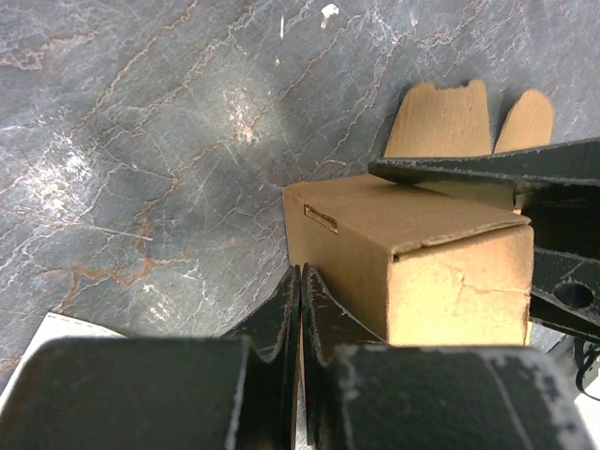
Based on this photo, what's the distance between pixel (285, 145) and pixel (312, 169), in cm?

1.8 cm

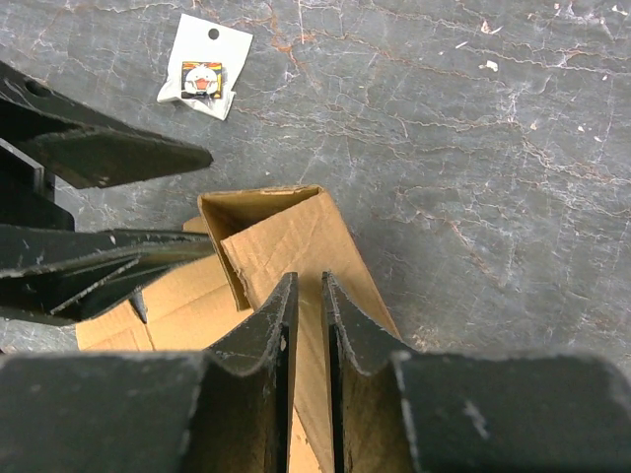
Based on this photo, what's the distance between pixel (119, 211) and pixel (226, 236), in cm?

14.2 cm

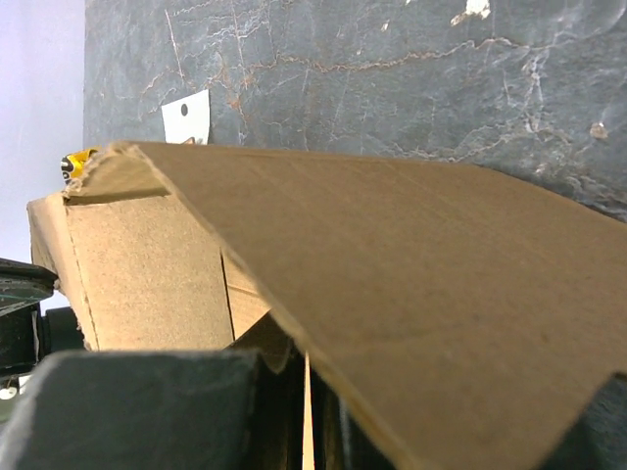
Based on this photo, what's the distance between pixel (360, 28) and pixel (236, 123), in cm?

9.3 cm

